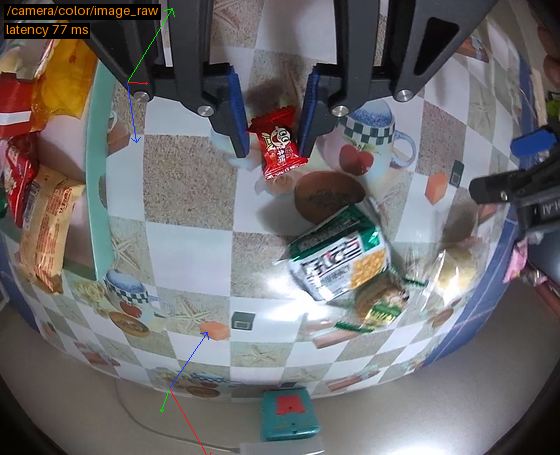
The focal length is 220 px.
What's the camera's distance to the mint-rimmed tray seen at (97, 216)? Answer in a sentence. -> The range from the camera to the mint-rimmed tray seen at (97, 216) is 109 mm.
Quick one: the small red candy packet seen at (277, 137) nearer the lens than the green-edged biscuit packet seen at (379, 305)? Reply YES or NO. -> YES.
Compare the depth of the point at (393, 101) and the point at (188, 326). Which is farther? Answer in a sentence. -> Of the point at (393, 101) and the point at (188, 326), the one farther from the camera is the point at (188, 326).
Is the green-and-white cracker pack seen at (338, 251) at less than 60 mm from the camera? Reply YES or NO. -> NO.
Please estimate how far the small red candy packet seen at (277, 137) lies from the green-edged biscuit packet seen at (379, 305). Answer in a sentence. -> A string stretched from the small red candy packet seen at (277, 137) to the green-edged biscuit packet seen at (379, 305) would measure 157 mm.
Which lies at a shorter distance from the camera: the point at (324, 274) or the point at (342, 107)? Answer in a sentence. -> Of the two, the point at (324, 274) and the point at (342, 107), the one nearest the camera is the point at (342, 107).
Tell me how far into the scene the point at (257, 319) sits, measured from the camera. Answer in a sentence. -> The distance between the lens and the point at (257, 319) is 175 mm.
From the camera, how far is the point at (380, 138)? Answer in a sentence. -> The distance from the camera to the point at (380, 138) is 132 mm.
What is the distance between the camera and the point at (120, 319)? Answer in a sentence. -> The point at (120, 319) sits 166 mm from the camera.
